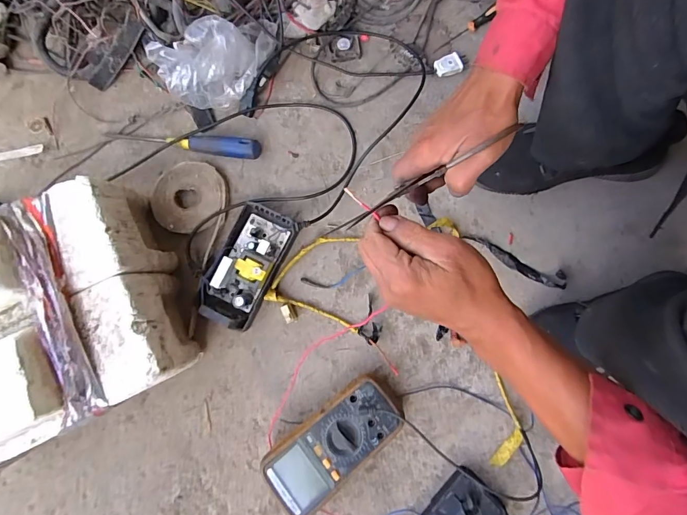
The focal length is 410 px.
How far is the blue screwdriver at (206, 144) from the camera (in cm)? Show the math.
Edges: (162, 140), (261, 151)
True size parallel to the image plane ≈ 15.6 cm
Apparent size = sqrt((261 - 162)^2 + (151 - 140)^2) = 100 px
Distance from the camera = focal length * true size / apparent size = 410 * 15.6 / 100 = 64.0 cm
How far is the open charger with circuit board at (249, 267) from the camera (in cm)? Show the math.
Edges: (273, 210), (214, 322)
True size parallel to the image plane ≈ 18.0 cm
Apparent size = sqrt((273 - 214)^2 + (322 - 210)^2) = 127 px
Distance from the camera = focal length * true size / apparent size = 410 * 18.0 / 127 = 58.1 cm
